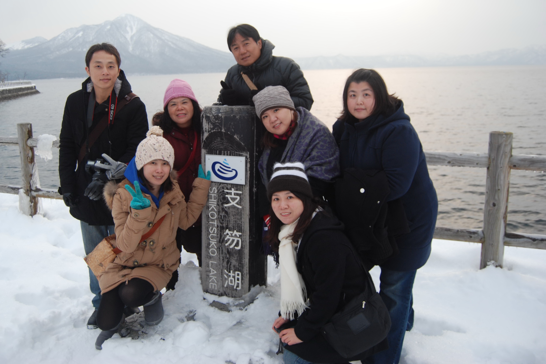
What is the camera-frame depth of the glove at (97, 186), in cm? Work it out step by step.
Opposite edges: (103, 173), (93, 200)
Physical span across the line of sight ~ 15.2 cm
Span in pixels = sqrt((103 - 93)**2 + (200 - 173)**2) = 29 px
Focal length ~ 470 px
Depth = focal length * physical span / span in pixels = 470 * 15.2 / 29 = 246.3 cm
